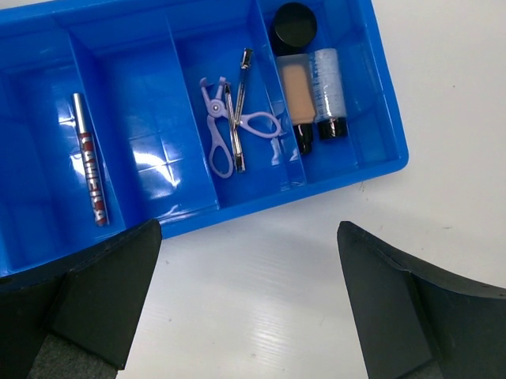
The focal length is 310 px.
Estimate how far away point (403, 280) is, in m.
0.081
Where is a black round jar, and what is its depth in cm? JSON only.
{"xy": [294, 26], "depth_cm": 30.7}
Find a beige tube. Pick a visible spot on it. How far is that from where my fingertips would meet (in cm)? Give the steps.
Where the fingertips would meet: pixel (247, 227), depth ~ 14.9 cm
Beige tube: pixel (296, 91), depth ~ 31.0 cm
Ahead = object depth - fingertip depth = 31.0 - 14.9 = 16.1 cm
Right of the fingertips ~ 4.3 cm
Down from the fingertips ~ -11.5 cm
Distance = sqrt(ahead**2 + right**2 + down**2) = sqrt(16.1**2 + 4.3**2 + (-11.5)**2) = 20.2 cm
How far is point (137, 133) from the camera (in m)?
0.317
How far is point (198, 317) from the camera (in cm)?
33.2
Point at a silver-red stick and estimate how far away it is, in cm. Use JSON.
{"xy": [88, 157], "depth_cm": 30.1}
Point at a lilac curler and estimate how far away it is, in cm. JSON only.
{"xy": [216, 108], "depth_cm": 31.0}
